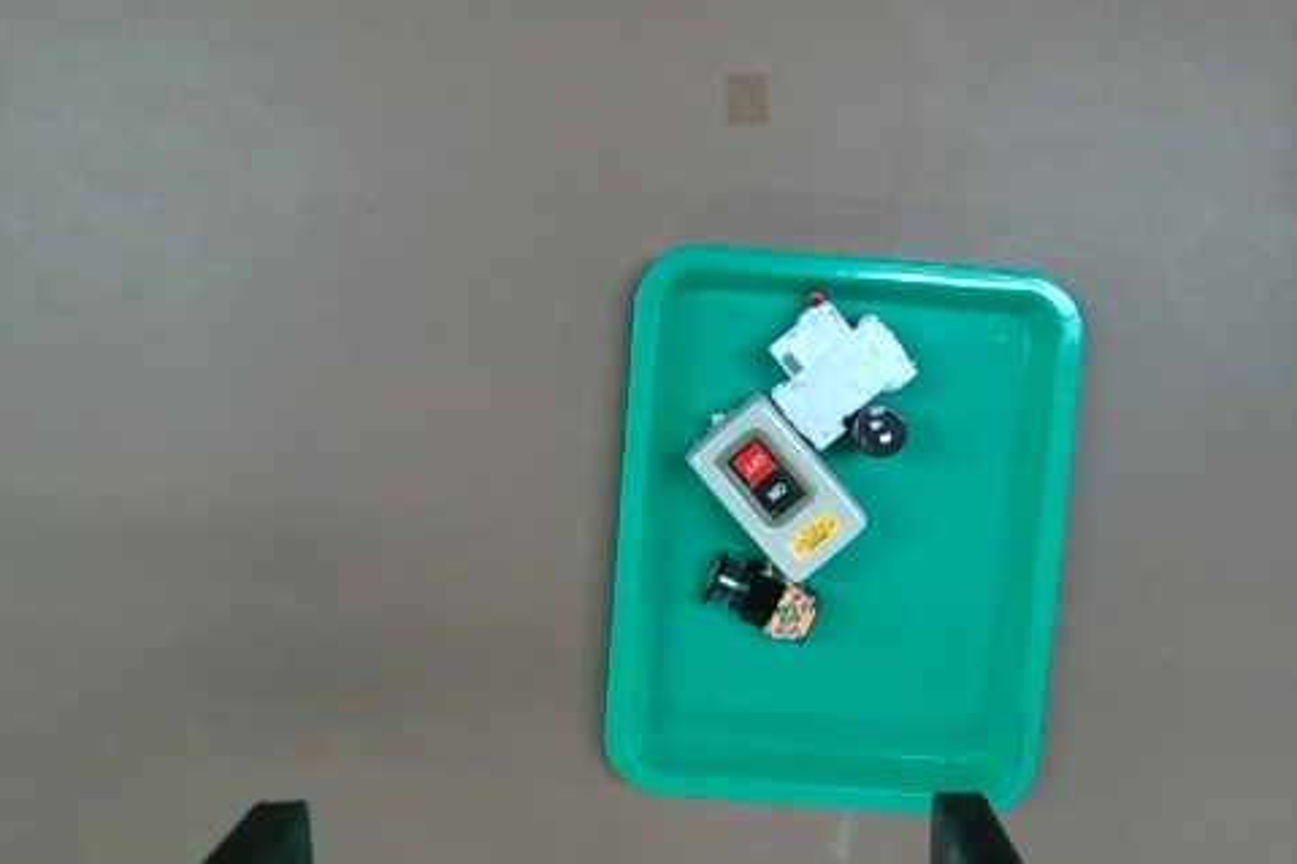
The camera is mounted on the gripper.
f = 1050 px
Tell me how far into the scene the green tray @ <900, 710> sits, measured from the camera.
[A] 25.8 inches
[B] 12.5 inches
A
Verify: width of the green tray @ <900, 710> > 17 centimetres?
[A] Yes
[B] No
A
